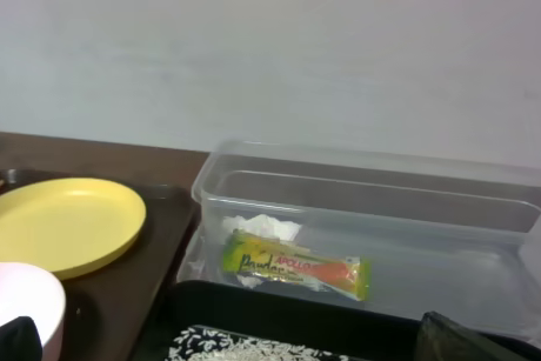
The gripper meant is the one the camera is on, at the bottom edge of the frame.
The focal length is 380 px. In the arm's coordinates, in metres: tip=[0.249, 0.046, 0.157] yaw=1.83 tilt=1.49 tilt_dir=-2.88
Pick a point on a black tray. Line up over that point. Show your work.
Black tray: pixel (373, 336)
Where the gripper would land: below the picture
Error right in the picture ~ 0.111 m
Error up in the picture ~ 0.132 m
Picture right, in the arm's axes = (cos(yaw), sin(yaw)) = (cos(1.83), sin(1.83)) = (-0.256, 0.967)
Picture up, in the arm's axes = (-sin(yaw), cos(yaw)) = (-0.967, -0.256)
Move = error right * picture right + error up * picture up = 0.111 * (-0.256, 0.967) + 0.132 * (-0.967, -0.256) = (-0.156, 0.074) m
Goal = tip + move = (0.249, 0.046) + (-0.156, 0.074) = (0.093, 0.120) m
Length of the move = sqrt((-0.156)**2 + 0.074**2) = 0.173 m
Lined up already (within 0.02 m)? 0.173 >= 0.02, so no
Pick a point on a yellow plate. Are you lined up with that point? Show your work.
Yellow plate: pixel (60, 225)
Where the gripper would land: below the picture
Error right in the picture ~ -0.181 m
Error up in the picture ~ 0.295 m
Picture right, in the arm's axes = (cos(yaw), sin(yaw)) = (cos(1.83), sin(1.83)) = (-0.256, 0.967)
Picture up, in the arm's axes = (-sin(yaw), cos(yaw)) = (-0.967, -0.256)
Move = error right * picture right + error up * picture up = -0.181 * (-0.256, 0.967) + 0.295 * (-0.967, -0.256) = (-0.239, -0.251) m
Goal = tip + move = (0.249, 0.046) + (-0.239, -0.251) = (0.010, -0.205) m
Length of the move = sqrt((-0.239)**2 + (-0.251)**2) = 0.347 m
Lined up (within 0.02 m)? 0.347 >= 0.02, so no
